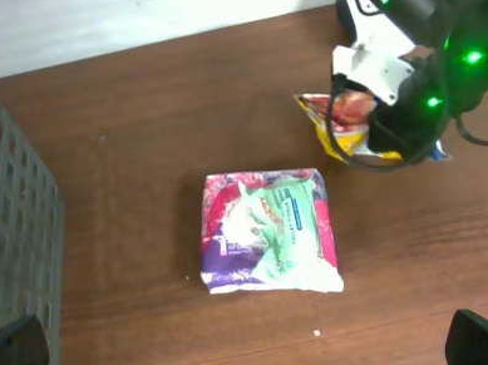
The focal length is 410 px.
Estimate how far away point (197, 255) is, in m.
0.466
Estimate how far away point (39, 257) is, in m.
0.405
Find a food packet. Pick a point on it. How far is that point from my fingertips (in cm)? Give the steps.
Where the fingertips would meet: pixel (245, 337), depth ~ 9.5 cm
Food packet: pixel (266, 231), depth ~ 39.6 cm
Ahead = object depth - fingertip depth = 39.6 - 9.5 = 30.1 cm
Right of the fingertips ~ 1.7 cm
Down from the fingertips ~ 0.3 cm
Distance = sqrt(ahead**2 + right**2 + down**2) = sqrt(30.1**2 + 1.7**2 + 0.3**2) = 30.1 cm
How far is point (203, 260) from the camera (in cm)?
40.9
